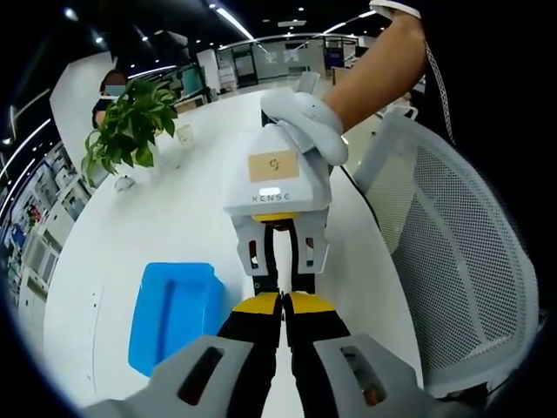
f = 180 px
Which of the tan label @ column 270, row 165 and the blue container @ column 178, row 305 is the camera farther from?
The blue container.
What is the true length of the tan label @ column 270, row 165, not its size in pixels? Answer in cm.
Around 2.4 centimeters.
